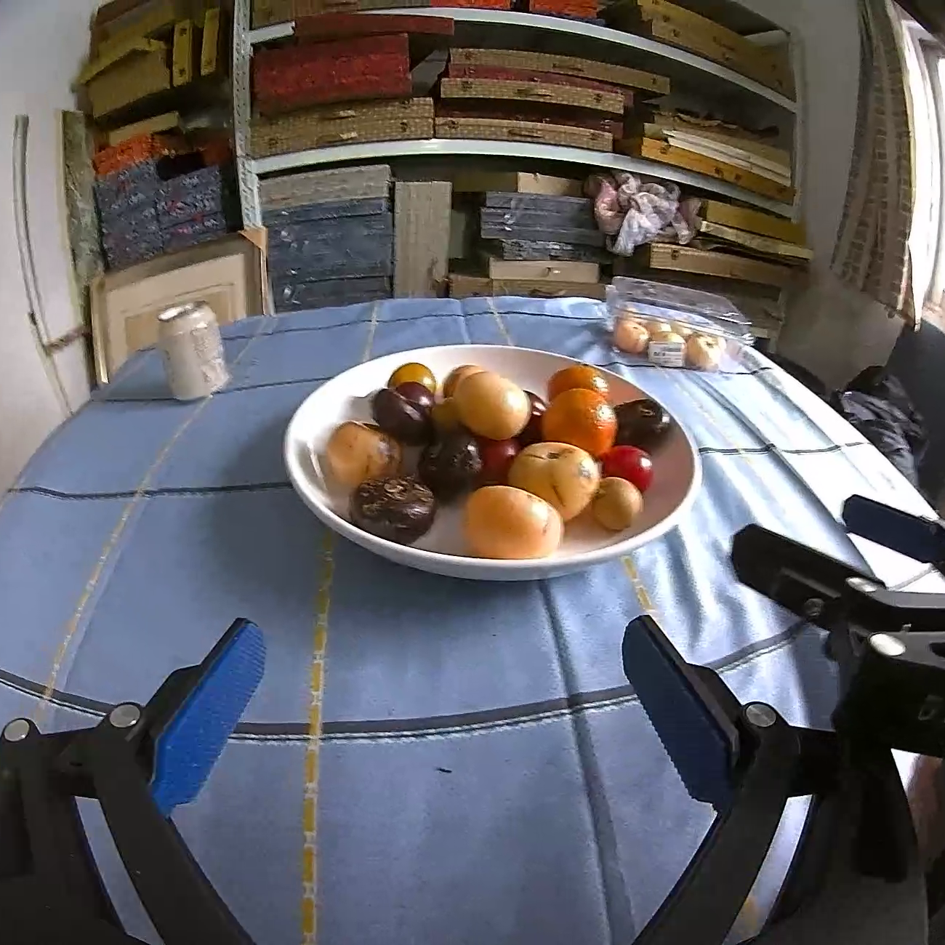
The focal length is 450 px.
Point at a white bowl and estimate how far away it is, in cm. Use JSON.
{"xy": [343, 398], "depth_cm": 31.6}
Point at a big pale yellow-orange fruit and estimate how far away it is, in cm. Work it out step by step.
Position in the image: (493, 405)
Endpoints: (455, 388), (526, 424)
Size in pixels = √((526 - 455)² + (424 - 388)²) = 80 px
Physical size ≈ 4.4 cm
Distance from the camera = focal length × physical size / size in pixels = 450 × 4.4 / 80 = 24.8 cm
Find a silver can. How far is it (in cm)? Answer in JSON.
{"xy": [190, 342], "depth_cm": 34.9}
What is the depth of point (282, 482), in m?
0.281
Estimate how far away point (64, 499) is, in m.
0.261
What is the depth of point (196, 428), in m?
0.342
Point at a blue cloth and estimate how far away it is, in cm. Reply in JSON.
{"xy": [497, 792], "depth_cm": 13.8}
